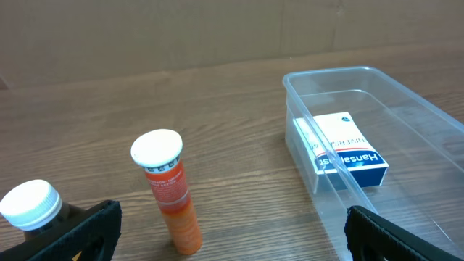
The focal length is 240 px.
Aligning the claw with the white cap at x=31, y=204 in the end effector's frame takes 0.135 metres left and 0.041 metres down.
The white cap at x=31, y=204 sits 0.149 metres from the gripper's fingertips.
